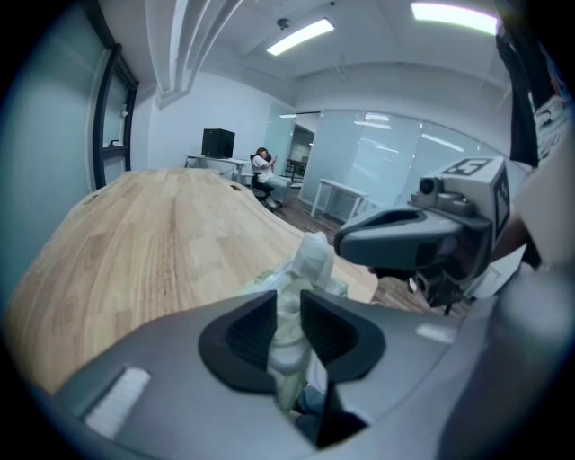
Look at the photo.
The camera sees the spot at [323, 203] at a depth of 3.17 m.
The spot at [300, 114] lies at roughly 3.46 m from the camera.
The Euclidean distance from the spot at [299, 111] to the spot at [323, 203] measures 2.91 m.
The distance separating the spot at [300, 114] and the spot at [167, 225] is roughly 4.68 m.
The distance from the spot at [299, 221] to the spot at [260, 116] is 2.99 m.
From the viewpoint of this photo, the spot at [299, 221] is 2.40 m away.
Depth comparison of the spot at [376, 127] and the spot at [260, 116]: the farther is the spot at [260, 116].
